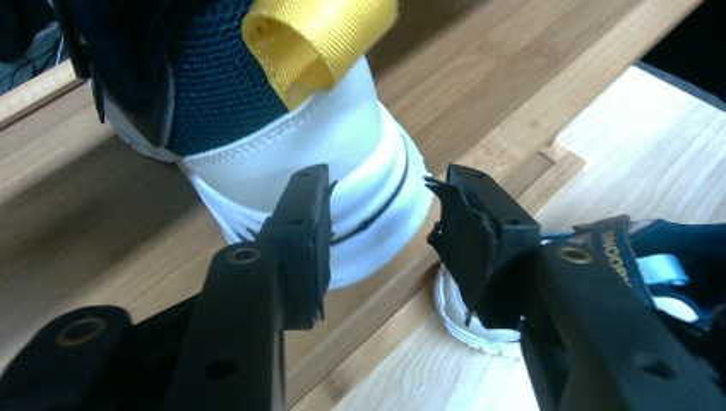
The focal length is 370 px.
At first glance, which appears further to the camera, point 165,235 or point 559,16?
point 559,16

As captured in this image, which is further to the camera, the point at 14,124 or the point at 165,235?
the point at 14,124

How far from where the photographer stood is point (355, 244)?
0.122 metres

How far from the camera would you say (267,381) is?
0.048m

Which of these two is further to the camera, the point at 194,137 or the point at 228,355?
the point at 194,137

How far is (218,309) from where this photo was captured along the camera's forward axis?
0.060 meters

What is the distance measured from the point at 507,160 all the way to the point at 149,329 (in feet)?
0.474

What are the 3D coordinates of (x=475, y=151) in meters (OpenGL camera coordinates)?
(0.050, 0.024, -0.165)

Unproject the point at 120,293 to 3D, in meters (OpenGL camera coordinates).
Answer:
(-0.099, -0.036, -0.150)

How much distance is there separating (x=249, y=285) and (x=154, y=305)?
104mm

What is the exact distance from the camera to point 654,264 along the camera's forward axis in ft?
0.854

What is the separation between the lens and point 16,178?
18.4 cm

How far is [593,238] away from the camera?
251 mm

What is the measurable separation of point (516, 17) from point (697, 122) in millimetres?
318

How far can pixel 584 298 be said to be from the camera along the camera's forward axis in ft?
0.203

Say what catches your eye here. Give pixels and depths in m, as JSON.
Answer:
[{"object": "shoe", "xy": [283, 161], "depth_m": 0.113}]

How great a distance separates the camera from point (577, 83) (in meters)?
0.178

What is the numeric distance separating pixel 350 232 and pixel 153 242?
9.6cm
